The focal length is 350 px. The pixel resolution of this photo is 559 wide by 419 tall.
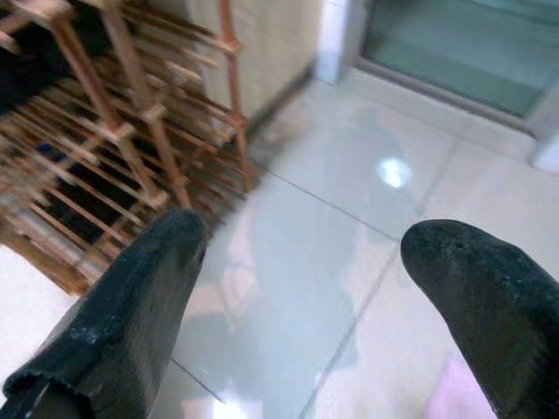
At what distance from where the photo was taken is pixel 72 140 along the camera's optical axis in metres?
0.523

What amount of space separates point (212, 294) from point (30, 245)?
37.8 cm

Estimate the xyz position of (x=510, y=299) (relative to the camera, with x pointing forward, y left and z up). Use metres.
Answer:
(0.064, -0.042, -0.017)

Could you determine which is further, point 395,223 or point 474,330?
point 395,223

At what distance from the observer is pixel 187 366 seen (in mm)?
730

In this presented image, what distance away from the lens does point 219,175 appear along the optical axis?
0.949 m

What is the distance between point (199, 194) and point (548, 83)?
118.0 cm

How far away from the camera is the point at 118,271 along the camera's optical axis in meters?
0.067

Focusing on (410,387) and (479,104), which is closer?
(410,387)

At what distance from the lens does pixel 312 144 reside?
102.5 cm

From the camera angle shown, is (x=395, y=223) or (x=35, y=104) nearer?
(x=35, y=104)

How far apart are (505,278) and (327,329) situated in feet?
2.477

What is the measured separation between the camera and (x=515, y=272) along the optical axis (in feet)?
0.218

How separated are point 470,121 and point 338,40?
46.4cm

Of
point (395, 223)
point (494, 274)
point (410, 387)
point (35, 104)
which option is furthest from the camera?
point (395, 223)

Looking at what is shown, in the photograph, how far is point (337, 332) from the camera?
2.530ft

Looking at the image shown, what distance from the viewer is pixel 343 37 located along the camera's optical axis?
1032mm

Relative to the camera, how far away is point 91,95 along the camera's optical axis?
0.449 m

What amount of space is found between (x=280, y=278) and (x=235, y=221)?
0.622 feet

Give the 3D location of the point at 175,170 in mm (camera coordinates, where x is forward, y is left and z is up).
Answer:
(645, 191, 64)

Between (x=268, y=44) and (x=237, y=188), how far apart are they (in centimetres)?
37.5

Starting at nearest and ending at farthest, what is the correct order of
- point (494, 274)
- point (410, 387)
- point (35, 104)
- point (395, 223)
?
point (494, 274)
point (35, 104)
point (410, 387)
point (395, 223)

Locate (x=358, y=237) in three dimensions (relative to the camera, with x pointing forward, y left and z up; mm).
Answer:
(874, -196, -80)
